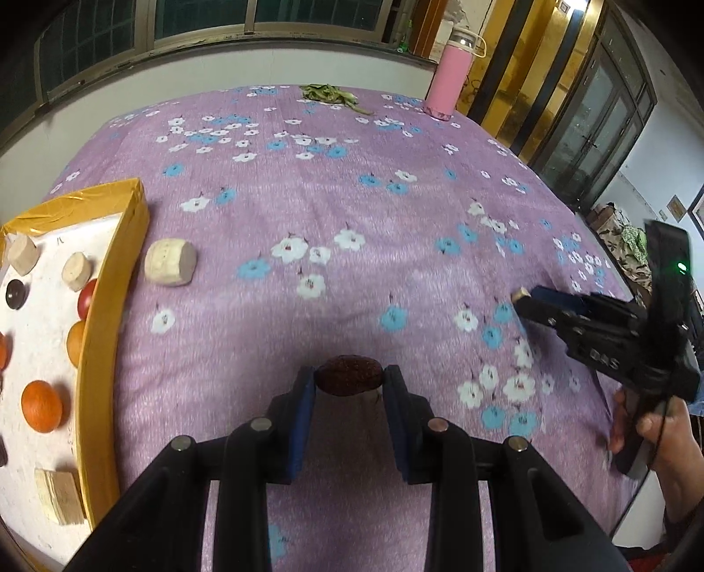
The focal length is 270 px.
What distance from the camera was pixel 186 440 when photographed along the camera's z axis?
0.065 meters

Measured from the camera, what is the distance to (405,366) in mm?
158

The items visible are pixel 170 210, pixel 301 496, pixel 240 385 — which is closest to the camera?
pixel 301 496

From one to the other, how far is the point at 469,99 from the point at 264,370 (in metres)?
1.631

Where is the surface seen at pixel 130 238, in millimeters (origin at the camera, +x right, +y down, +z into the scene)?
(-157, -46, 145)

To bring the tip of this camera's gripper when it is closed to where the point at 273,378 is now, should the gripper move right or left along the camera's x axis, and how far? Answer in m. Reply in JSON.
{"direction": "left", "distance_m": 0.041}

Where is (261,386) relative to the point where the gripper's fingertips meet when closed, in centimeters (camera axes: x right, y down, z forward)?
(-4.6, 1.0, 0.6)

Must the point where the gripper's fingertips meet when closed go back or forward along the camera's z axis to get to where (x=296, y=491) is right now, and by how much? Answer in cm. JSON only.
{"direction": "back", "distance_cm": 2.1}

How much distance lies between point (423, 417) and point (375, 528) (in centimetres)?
8.3

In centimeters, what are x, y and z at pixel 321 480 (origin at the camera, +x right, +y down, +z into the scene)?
(-1.3, 9.0, 11.5)

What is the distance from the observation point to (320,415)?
0.441 ft

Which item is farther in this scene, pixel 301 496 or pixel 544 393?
pixel 544 393

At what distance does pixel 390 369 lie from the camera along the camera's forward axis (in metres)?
0.116

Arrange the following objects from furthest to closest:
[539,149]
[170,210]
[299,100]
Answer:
[539,149] > [299,100] > [170,210]

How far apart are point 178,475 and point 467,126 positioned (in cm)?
71.7

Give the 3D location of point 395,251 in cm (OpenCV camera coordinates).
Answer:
(3.7, -4.0, 20.7)

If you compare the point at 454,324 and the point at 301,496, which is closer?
the point at 301,496

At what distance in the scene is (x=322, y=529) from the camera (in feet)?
0.329

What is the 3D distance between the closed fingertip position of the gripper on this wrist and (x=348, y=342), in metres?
0.032

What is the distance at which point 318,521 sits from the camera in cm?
10.3

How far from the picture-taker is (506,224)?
0.903ft

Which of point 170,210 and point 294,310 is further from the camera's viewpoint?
point 170,210

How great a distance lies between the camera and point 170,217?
7.45 inches

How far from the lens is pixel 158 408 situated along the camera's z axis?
0.377ft

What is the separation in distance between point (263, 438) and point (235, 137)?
1.137 feet

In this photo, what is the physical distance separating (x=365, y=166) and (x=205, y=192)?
17.1 cm

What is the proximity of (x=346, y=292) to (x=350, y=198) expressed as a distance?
0.105 m
